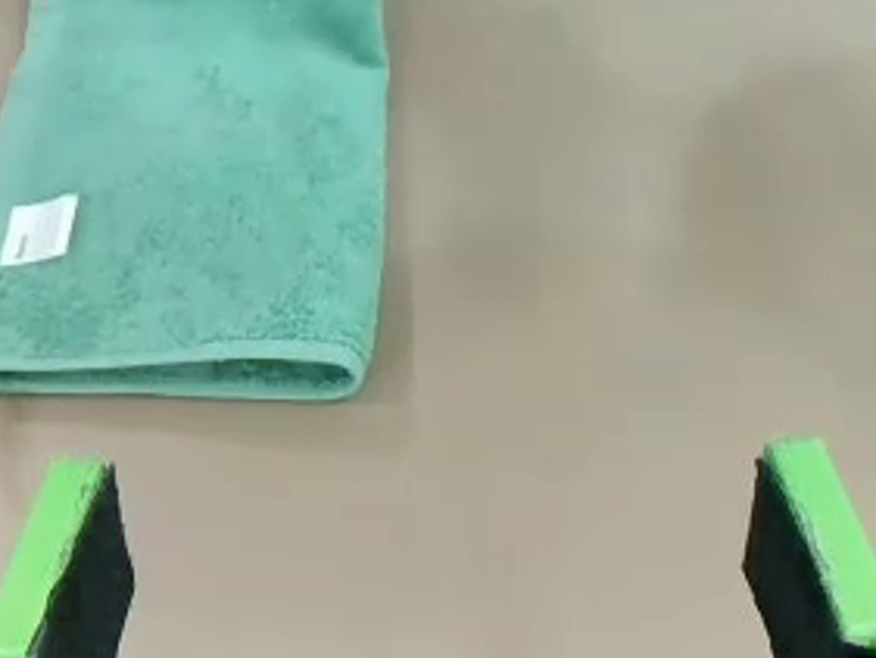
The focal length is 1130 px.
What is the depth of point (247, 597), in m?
0.359
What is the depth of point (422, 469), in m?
0.395
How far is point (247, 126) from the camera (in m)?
0.477
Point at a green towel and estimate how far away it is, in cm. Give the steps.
Location: (201, 73)
Endpoints: (16, 66), (384, 75)
Span in pixels = √((384 − 16)² + (75 − 66)²) = 368 px
True span ≈ 17.1 cm
Distance = focal length × true span ÷ span in pixels = 1130 × 17.1 ÷ 368 = 52.5 cm
